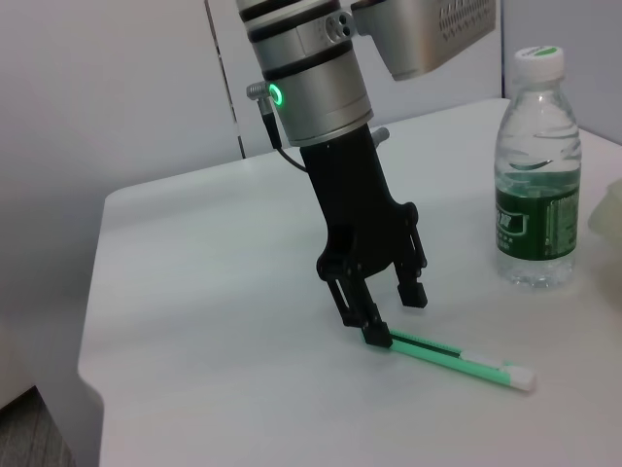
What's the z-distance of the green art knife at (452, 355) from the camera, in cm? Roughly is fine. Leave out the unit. 40
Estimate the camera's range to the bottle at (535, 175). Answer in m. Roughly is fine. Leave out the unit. 0.42
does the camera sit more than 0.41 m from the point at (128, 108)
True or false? True.
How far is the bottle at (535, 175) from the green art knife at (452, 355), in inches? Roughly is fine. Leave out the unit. 6
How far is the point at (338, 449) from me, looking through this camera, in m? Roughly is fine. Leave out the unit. 0.36
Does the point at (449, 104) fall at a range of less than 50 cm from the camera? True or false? False.
